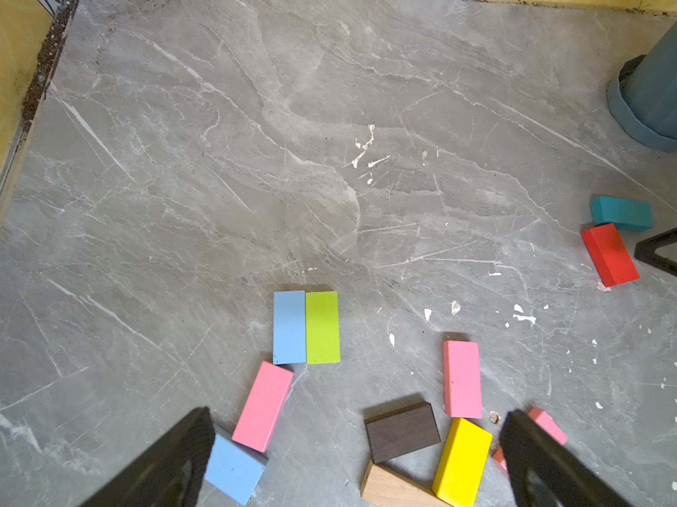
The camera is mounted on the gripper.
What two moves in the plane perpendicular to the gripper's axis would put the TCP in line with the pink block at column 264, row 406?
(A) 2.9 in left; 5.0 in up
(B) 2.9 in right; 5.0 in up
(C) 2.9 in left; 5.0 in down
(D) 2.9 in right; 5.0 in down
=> C
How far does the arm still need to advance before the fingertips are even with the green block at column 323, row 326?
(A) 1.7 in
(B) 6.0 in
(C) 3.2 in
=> B
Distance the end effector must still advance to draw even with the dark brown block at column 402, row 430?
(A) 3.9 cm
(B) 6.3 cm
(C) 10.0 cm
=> C
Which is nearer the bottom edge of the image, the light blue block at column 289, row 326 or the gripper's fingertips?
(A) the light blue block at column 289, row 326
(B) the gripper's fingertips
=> B
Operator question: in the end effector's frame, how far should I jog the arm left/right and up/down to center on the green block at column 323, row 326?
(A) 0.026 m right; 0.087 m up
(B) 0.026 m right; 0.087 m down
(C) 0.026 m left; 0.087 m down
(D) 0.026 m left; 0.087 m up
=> C
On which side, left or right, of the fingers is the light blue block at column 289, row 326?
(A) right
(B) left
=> B
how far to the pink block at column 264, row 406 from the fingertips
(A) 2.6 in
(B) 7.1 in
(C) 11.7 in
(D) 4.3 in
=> B
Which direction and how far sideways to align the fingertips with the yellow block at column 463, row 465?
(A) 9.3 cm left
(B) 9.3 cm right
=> B
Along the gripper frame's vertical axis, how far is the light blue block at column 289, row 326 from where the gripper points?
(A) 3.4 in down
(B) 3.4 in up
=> A
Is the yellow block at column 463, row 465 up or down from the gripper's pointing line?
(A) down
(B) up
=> A
